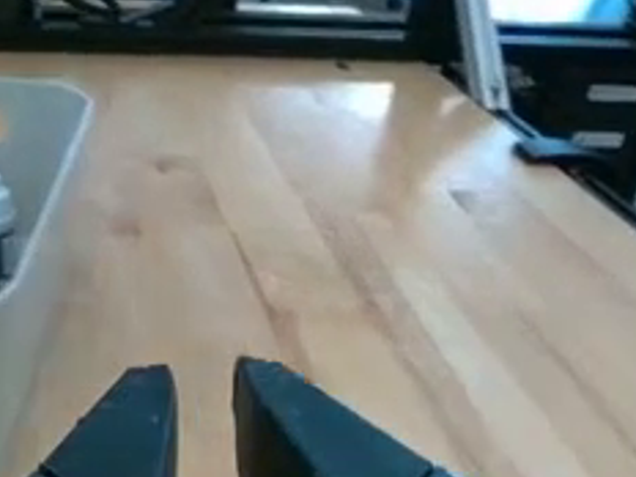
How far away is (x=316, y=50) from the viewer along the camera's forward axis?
2.544 feet

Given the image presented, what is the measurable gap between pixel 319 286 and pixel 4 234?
0.15 meters

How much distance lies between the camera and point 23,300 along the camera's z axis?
260 mm

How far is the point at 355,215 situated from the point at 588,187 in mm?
166

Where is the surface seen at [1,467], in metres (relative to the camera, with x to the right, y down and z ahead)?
(-0.104, 0.077, 0.281)

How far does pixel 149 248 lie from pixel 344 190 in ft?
0.47

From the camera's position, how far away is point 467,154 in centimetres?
61.8

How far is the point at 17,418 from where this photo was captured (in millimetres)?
291

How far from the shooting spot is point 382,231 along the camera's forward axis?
49.9 cm

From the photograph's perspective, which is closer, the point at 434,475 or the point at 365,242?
the point at 434,475

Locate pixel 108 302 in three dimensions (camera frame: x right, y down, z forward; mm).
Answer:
(-94, 29, 393)

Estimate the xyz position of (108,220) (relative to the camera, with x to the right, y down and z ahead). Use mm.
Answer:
(-111, -9, 461)

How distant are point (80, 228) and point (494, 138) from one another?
325mm

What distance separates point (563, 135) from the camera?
0.88 m

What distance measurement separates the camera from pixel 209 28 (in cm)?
75.4

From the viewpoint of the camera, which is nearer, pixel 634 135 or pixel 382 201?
pixel 382 201

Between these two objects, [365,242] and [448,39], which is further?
[448,39]

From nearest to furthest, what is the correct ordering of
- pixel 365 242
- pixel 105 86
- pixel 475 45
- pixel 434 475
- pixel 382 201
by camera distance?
pixel 434 475
pixel 365 242
pixel 382 201
pixel 105 86
pixel 475 45

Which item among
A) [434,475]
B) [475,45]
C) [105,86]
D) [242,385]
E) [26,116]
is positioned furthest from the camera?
[475,45]

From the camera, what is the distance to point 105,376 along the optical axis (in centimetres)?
34.7

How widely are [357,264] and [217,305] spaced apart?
0.09 metres

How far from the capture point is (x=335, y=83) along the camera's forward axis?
0.72m

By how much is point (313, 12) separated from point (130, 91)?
0.26m
